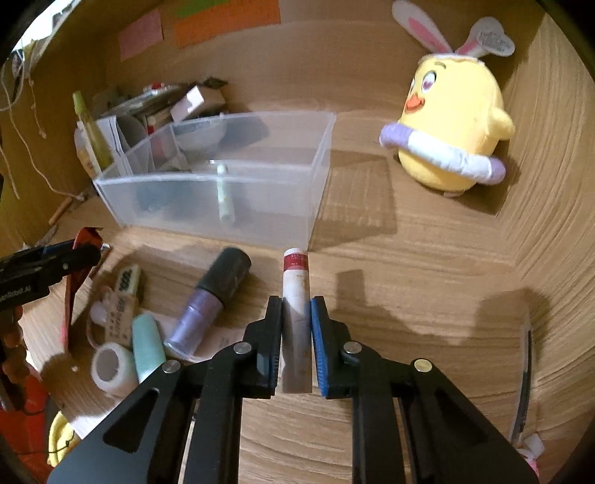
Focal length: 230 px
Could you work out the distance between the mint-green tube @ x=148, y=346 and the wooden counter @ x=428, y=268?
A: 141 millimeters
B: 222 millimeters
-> B
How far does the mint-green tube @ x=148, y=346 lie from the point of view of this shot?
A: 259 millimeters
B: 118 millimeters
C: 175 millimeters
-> B
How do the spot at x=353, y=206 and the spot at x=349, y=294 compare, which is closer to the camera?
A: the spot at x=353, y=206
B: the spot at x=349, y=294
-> B
